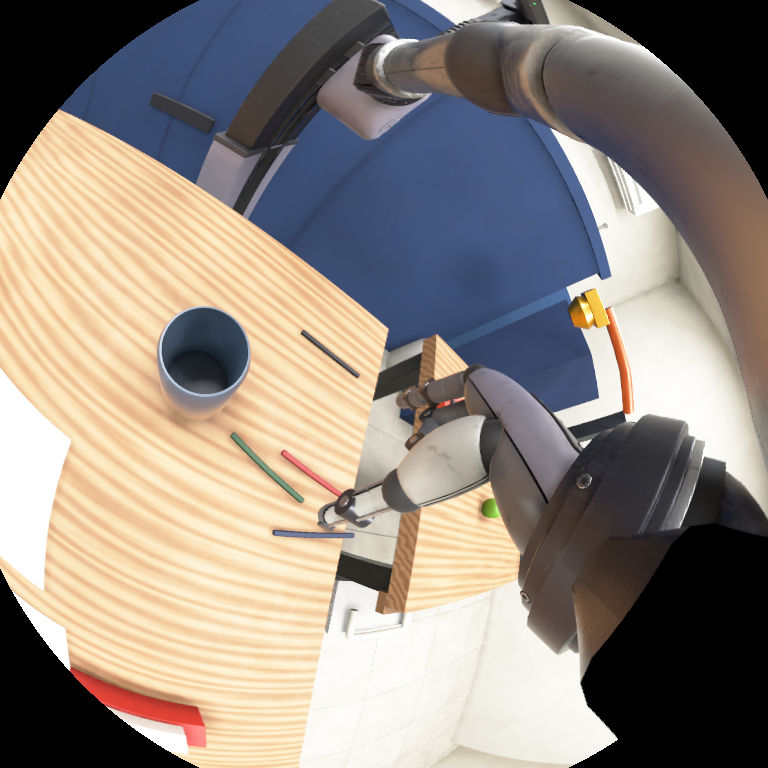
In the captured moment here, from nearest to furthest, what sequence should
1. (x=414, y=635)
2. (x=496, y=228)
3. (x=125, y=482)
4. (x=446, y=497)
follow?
(x=446, y=497), (x=125, y=482), (x=496, y=228), (x=414, y=635)

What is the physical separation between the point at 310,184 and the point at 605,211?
2.76 meters

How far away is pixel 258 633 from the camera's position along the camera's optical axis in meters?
0.19

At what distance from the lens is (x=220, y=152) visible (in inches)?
12.12

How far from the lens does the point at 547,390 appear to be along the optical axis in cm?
116.2

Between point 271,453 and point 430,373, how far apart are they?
0.43 metres

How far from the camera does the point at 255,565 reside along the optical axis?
235 millimetres

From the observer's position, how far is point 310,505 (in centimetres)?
32.1

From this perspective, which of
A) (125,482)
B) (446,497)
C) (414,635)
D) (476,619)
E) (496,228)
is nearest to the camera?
(446,497)

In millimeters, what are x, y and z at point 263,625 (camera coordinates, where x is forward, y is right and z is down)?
(199, -155, 312)

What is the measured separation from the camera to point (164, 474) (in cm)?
20.0

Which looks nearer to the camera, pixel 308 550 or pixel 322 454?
pixel 308 550

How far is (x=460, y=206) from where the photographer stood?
898 mm

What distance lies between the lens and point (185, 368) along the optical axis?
249 mm

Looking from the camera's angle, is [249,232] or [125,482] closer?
[125,482]

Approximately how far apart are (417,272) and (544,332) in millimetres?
737

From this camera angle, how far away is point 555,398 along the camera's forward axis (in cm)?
120.3

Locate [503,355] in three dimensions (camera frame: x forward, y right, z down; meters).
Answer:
(1.283, 0.647, -0.154)

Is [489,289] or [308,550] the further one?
[489,289]

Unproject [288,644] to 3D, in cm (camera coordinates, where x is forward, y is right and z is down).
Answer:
(20.4, -13.1, 35.8)

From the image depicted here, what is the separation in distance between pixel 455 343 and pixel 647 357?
230.6 centimetres

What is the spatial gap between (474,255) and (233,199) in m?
1.05

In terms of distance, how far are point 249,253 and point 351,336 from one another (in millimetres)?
248
